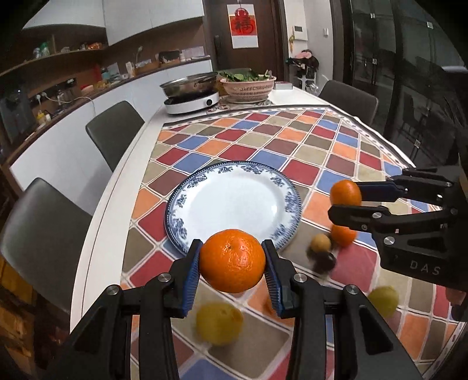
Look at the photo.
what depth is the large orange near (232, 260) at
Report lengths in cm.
Maybe 8.5 centimetres.
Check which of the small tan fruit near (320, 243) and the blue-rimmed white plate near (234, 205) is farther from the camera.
It's the blue-rimmed white plate.
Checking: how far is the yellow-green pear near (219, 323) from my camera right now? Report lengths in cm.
I'd estimate 13.5 centimetres.
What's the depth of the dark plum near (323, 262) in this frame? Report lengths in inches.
It's roughly 7.3 inches from the lens.
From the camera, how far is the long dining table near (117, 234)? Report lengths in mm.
The depth is 273 millimetres.
